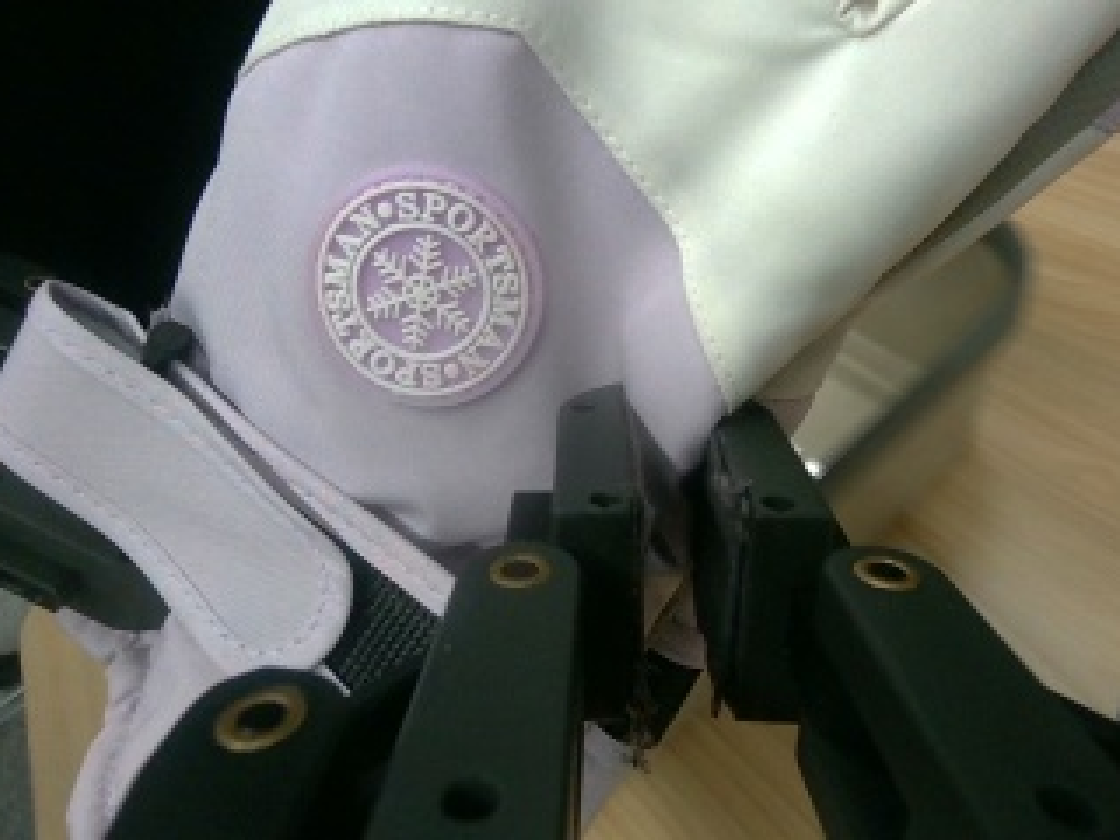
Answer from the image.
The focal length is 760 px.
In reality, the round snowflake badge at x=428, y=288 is 28 mm wide.
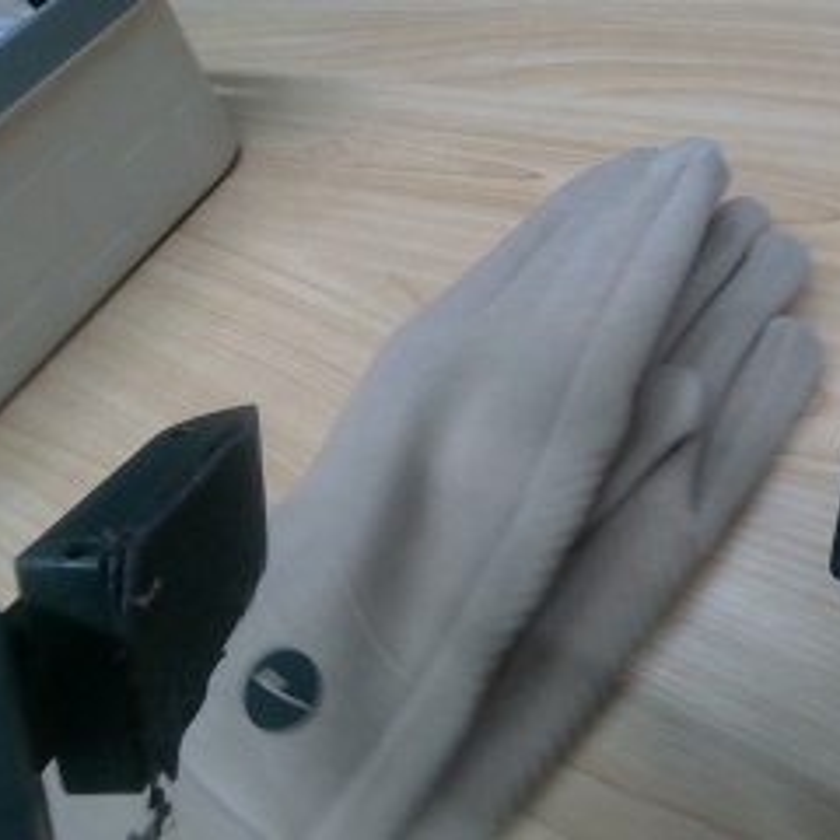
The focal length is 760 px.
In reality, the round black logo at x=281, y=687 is 15 mm wide.
